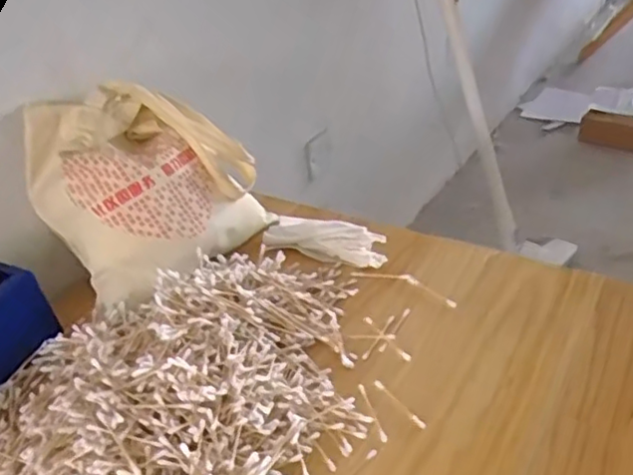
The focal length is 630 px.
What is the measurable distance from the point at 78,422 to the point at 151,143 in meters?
0.371

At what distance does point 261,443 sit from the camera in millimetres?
567

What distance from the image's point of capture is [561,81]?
219.0 centimetres

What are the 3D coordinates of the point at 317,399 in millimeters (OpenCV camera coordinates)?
(1, 158, 613)

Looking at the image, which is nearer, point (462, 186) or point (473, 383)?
point (473, 383)

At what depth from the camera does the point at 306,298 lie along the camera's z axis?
730mm

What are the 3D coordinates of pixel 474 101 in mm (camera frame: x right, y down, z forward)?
(352, -302, 1397)

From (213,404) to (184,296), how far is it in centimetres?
14.3

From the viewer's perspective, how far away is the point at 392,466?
21.93 inches

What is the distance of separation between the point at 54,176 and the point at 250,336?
301 mm

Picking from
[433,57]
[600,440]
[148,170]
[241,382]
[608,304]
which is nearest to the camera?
[600,440]

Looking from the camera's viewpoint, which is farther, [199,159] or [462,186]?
[462,186]

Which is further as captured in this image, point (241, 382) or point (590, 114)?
point (590, 114)

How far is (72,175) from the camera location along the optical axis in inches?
28.61

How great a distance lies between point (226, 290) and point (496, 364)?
0.296 metres

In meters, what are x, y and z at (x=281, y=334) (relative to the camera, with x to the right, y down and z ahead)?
(-0.038, 0.106, 0.686)

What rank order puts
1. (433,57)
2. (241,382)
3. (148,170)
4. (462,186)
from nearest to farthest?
(241,382) → (148,170) → (433,57) → (462,186)

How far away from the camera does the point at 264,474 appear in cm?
52.6

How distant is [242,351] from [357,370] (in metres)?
0.122

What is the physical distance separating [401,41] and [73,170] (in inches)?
30.21

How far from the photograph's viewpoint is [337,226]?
0.824m

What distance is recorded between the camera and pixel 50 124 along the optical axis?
2.357ft

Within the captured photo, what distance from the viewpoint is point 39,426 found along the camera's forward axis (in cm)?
60.9
